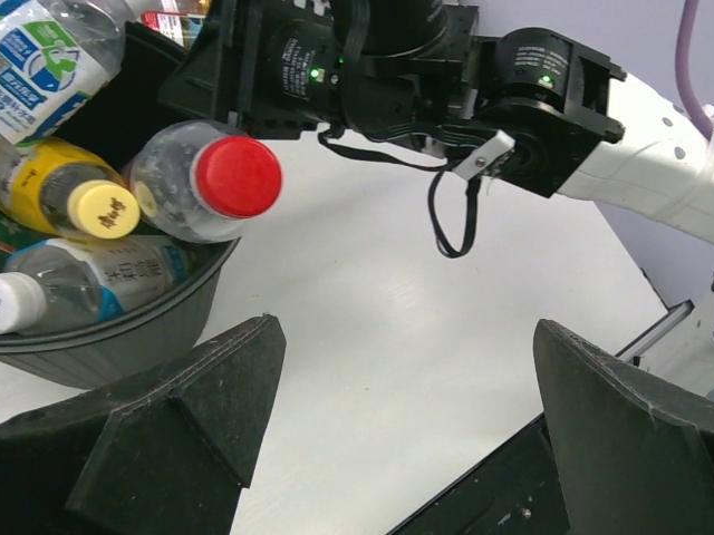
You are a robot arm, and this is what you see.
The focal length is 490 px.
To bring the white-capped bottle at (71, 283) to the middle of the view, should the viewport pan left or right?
Left

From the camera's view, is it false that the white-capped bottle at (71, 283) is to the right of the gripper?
Yes

